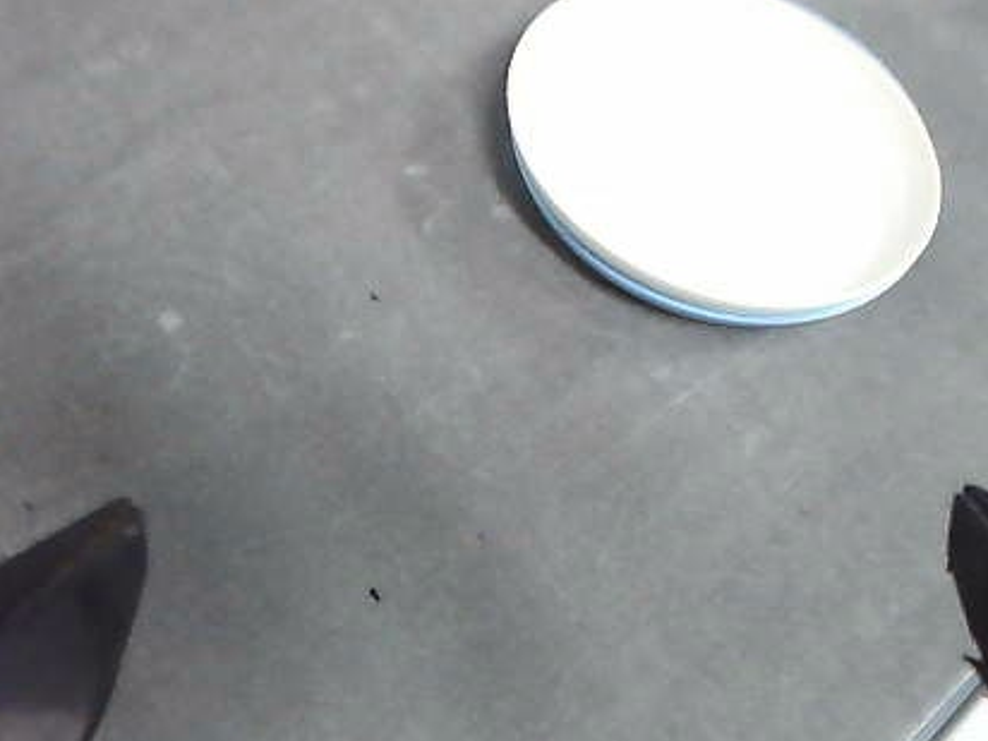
gripper advance to level with the blue plate located at (595,264) - 12.8 in
the white plate located at (720,145) separation from fingertips - 16.2 in
gripper lateral delta to the blue plate located at (595,264) - right by 0.7 in
